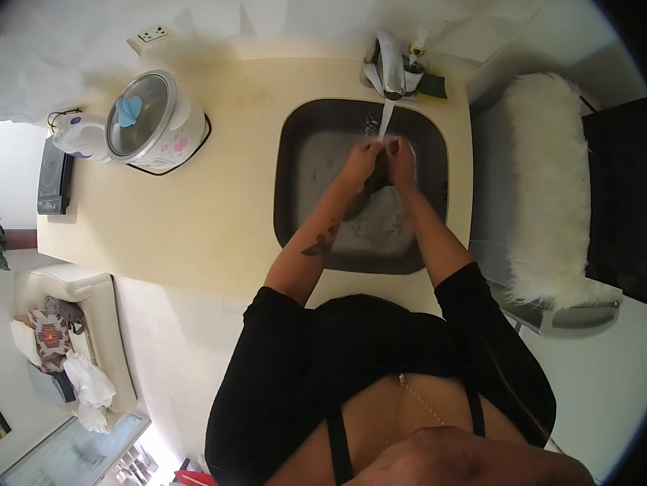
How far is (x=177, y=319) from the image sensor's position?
4.465 ft

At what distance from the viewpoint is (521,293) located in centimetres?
33.1

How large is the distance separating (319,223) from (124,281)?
5.676ft

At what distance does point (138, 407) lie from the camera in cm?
142.1

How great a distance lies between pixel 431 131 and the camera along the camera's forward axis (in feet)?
1.965

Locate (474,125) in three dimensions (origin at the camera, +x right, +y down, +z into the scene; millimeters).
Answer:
(369, -280, 467)

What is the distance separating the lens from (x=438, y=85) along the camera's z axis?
43.9cm

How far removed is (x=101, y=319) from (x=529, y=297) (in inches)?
83.61

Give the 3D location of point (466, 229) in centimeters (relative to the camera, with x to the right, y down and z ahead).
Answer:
(32.4, -3.2, 49.6)

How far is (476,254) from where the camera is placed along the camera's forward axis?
48.5cm

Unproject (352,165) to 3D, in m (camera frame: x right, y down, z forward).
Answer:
(0.049, -0.130, 0.400)

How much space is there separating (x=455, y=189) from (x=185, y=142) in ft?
1.917

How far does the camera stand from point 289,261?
13.97 inches

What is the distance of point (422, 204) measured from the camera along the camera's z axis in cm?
41.3

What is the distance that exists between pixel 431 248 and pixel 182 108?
502 millimetres

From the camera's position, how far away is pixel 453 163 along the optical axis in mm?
489
